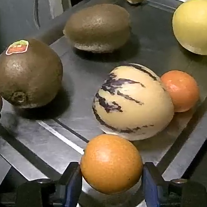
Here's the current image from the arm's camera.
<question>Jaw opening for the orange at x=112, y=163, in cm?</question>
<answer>3.1</answer>
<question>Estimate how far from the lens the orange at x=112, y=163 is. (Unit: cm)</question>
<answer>13.6</answer>
